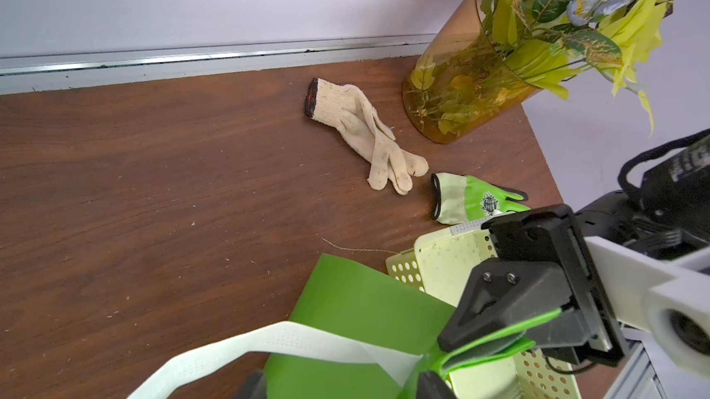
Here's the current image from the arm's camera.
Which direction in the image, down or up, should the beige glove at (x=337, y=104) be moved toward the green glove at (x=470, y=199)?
down
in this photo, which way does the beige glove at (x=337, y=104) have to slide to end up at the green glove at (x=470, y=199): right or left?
right
